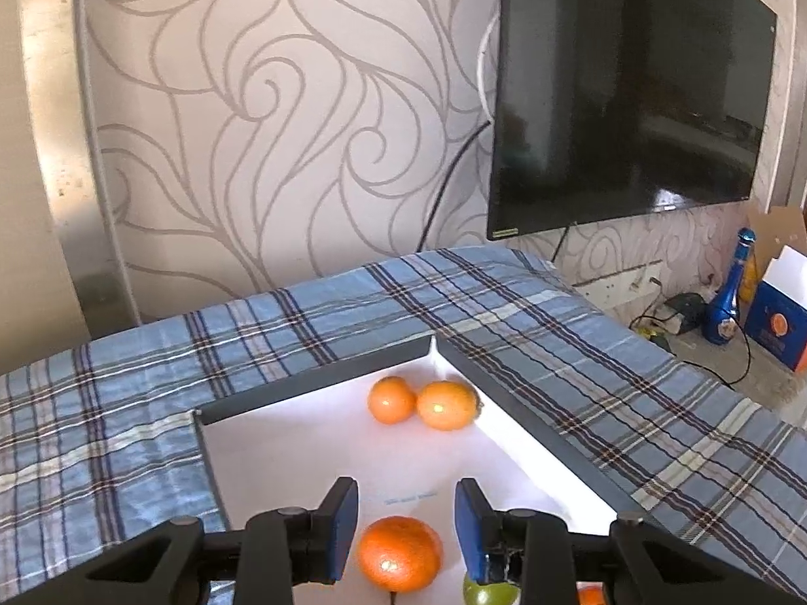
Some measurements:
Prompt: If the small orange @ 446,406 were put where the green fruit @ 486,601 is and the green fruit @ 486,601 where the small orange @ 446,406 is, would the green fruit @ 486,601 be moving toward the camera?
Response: no

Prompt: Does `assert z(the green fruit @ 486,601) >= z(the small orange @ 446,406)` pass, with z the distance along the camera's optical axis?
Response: no

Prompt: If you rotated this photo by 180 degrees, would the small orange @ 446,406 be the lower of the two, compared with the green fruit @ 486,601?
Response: yes

